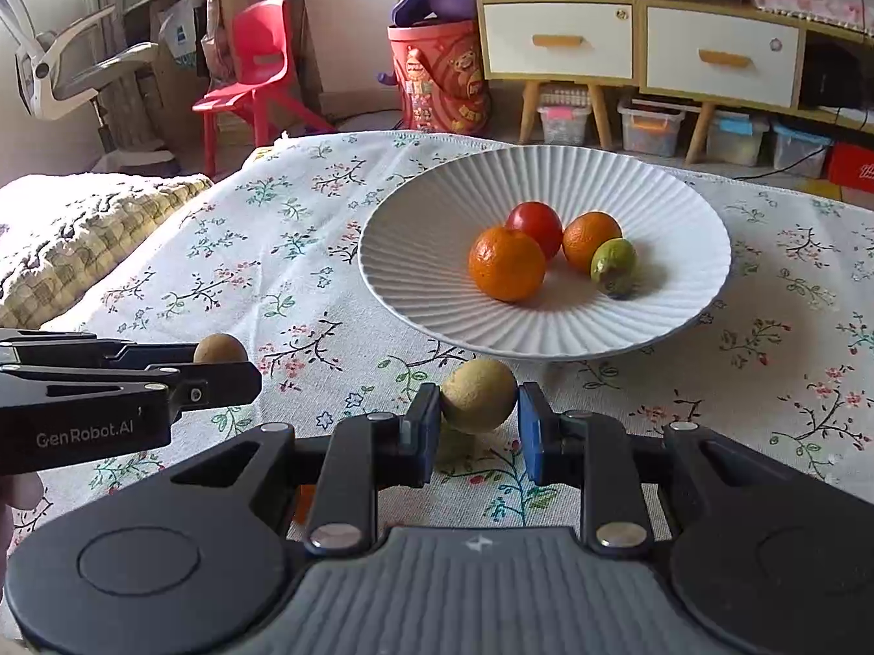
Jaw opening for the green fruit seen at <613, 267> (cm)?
2.4 cm
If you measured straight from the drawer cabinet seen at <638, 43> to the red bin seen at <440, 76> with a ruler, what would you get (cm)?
50.6 cm
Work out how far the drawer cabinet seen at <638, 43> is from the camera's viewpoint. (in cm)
93.1 cm
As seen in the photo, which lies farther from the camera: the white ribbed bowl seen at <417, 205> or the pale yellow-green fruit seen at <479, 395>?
the white ribbed bowl
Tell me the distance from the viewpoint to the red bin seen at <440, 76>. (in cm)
116.2 cm
